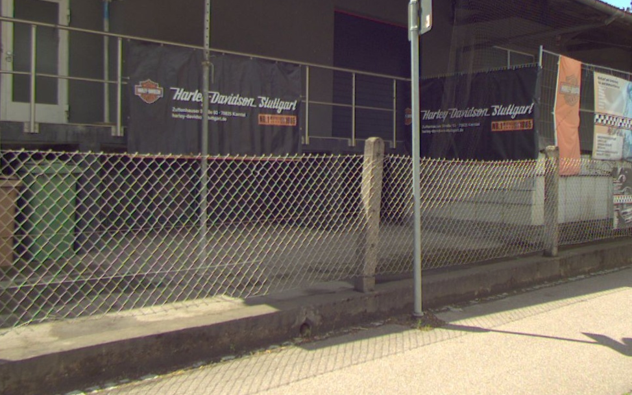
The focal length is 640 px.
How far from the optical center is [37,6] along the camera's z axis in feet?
34.4

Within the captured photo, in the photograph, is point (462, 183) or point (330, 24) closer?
point (462, 183)

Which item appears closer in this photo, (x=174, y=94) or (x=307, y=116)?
(x=174, y=94)

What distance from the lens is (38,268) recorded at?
21.5ft

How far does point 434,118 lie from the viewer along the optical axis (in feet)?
35.1

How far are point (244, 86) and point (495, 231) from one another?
14.4 ft

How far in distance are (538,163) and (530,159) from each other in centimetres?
13

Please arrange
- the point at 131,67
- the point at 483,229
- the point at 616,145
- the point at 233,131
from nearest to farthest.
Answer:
the point at 131,67 < the point at 233,131 < the point at 483,229 < the point at 616,145

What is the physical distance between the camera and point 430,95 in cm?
1073

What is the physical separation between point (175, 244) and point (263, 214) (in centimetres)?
297

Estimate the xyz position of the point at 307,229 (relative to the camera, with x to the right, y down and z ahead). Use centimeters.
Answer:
(-14, 48, 1006)

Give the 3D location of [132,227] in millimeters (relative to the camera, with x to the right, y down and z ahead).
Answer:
(-2719, 429, 9590)

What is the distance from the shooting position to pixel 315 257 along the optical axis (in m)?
7.64

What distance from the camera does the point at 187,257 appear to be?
7422 millimetres

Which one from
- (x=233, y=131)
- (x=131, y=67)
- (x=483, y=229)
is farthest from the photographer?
(x=483, y=229)

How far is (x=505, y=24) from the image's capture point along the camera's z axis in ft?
52.6

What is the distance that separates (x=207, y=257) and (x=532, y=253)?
378cm

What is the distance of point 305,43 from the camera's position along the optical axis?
38.4ft

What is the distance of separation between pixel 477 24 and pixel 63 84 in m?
9.95

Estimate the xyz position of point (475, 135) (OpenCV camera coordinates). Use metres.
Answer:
(2.51, -0.93, 10.06)

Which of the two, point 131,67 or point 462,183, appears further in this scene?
point 462,183

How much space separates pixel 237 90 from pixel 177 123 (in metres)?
1.04

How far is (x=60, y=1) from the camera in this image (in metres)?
9.18
